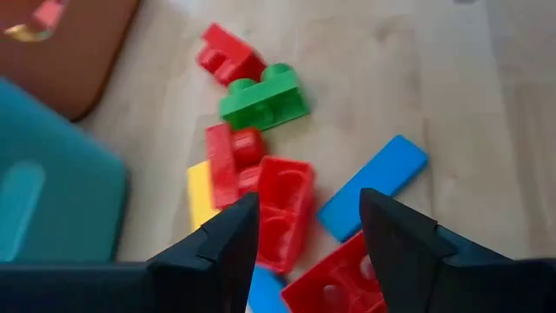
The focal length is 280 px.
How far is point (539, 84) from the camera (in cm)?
17.3
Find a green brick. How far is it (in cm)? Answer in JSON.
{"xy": [261, 104], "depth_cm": 20.8}
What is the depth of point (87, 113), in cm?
32.2
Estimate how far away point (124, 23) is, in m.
0.35
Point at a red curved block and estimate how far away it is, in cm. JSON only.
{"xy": [287, 177], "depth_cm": 17.6}
